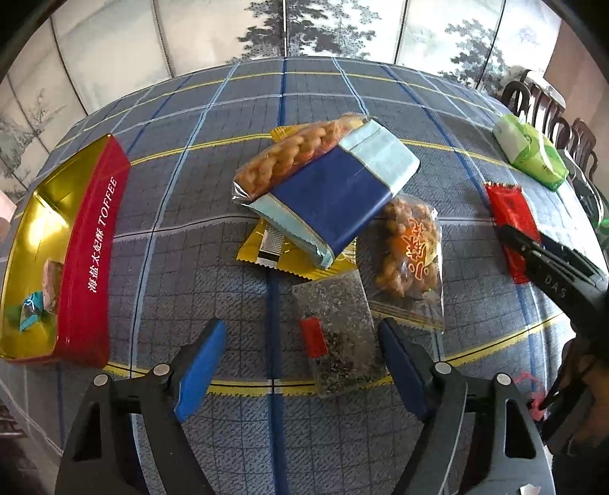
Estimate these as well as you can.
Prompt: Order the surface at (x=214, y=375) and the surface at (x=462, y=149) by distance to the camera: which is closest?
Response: The surface at (x=214, y=375)

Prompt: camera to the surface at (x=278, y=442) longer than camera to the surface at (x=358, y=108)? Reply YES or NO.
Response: NO

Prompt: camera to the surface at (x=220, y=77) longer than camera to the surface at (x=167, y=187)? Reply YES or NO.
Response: YES

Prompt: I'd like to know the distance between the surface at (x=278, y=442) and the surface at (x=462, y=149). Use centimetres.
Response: Approximately 34.2cm

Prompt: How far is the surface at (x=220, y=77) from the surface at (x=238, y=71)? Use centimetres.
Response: Approximately 3.6cm

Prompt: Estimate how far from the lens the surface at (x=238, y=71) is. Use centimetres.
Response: Approximately 32.6cm

